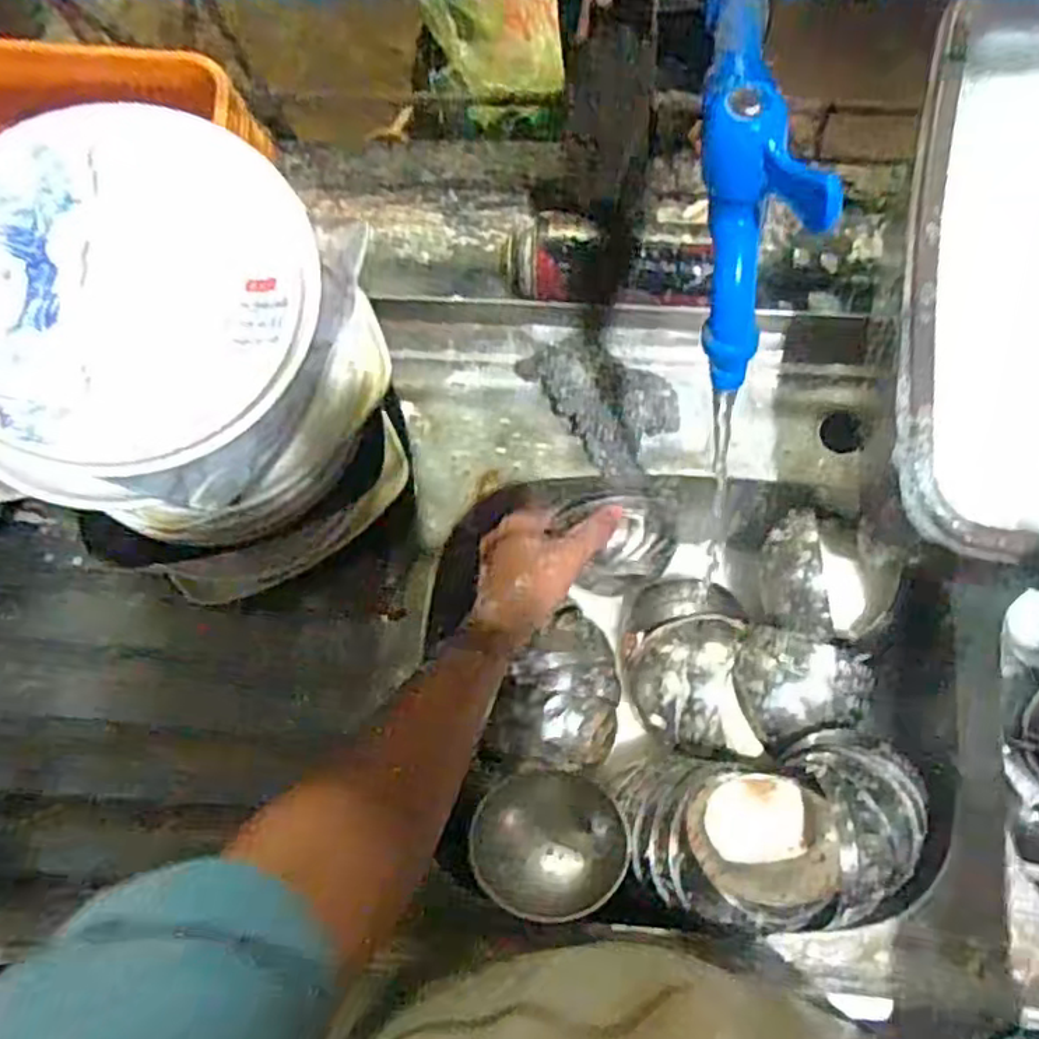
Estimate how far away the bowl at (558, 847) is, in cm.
58.9
